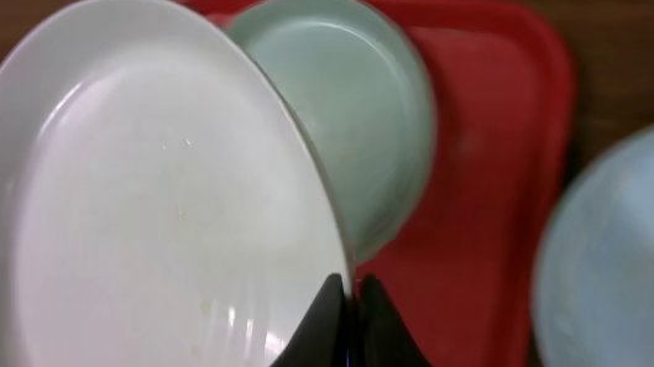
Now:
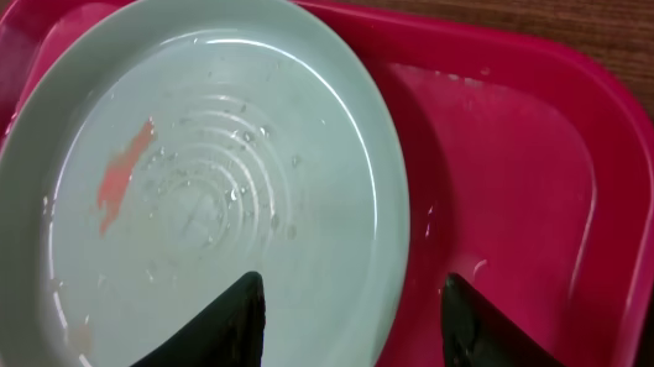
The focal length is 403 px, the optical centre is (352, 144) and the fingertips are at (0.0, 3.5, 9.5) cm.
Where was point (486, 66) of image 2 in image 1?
[468, 20]
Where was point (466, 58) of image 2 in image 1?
[457, 17]
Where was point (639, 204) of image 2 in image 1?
[557, 88]
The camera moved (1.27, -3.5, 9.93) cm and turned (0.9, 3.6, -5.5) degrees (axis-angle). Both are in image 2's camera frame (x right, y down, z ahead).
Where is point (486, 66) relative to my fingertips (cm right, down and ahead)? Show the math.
Same point in image 1: (468, 20)
Lens distortion: small
Without the rotation = (468, 20) rotated by (-0.9, -3.6, 5.5) degrees = (451, 39)
Parallax in x = 451 − 486 = -35 px
Pixels from centre = 451 − 352 = 99 px
Depth = (focal length × move right − pixels from centre × move ahead) / parallax = (403 × 1.27 − 99 × 9.93) / (-35) = (511.81 − 983.07) / (-35) = -471.26 / (-35) = 13.5 cm
Right of the camera = (x − centre x) × depth / focal length = (486 − 352) × 13.5 / 403 = 4.5 cm
Down from the camera = (y − centre y) × depth / focal length = (66 − 144) × 13.5 / 403 = -2.6 cm
Offset = (right, down, depth) − fingertips = (4.5, -2.6, 13.5) − (0.0, 3.5, 9.5) = (4.5, -6.1, 4.0) cm
Between the fingers? no
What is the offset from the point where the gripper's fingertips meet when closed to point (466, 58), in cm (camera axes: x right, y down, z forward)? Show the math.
Same point in image 1: (457, 17)
Lens distortion: small
Without the rotation = (457, 17) rotated by (-0.9, -3.6, 5.5) degrees = (441, 35)
Parallax in x = 441 − 466 = -25 px
Pixels from centre = 441 − 352 = 89 px
Depth = (focal length × move right − pixels from centre × move ahead) / parallax = (403 × 1.27 − 89 × 9.93) / (-25) = (511.81 − 883.77) / (-25) = -371.96 / (-25) = 14.9 cm
Right of the camera = (x − centre x) × depth / focal length = (466 − 352) × 14.9 / 403 = 4.2 cm
Down from the camera = (y − centre y) × depth / focal length = (58 − 144) × 14.9 / 403 = -3.2 cm
Offset = (right, down, depth) − fingertips = (4.2, -3.2, 14.9) − (0.0, 3.5, 9.5) = (4.2, -6.7, 5.4) cm
Between the fingers? no
